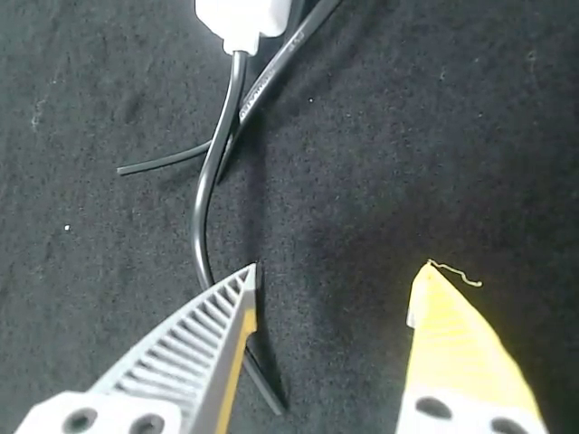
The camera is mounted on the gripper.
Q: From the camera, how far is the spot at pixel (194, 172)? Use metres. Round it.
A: 0.19 m
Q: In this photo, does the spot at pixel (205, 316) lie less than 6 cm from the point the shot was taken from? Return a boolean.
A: false
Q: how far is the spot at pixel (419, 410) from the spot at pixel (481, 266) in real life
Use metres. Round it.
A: 0.07 m
